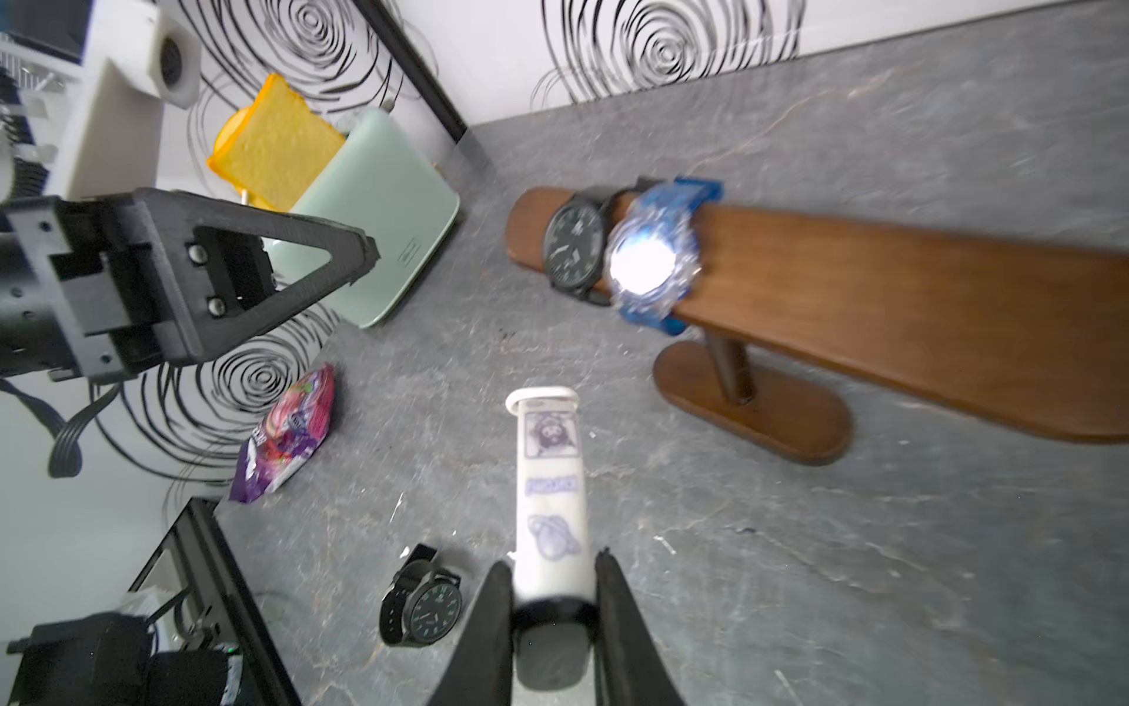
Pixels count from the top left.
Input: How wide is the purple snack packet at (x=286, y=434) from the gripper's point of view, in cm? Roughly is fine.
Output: 7 centimeters.
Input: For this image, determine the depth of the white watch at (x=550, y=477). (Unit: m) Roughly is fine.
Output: 0.09 meters.
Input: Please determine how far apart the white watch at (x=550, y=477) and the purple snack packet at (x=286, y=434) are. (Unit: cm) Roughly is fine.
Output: 51 centimeters.
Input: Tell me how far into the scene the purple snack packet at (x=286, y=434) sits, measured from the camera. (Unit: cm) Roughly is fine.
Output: 48 centimeters.
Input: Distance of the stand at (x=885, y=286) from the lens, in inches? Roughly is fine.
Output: 5 inches.
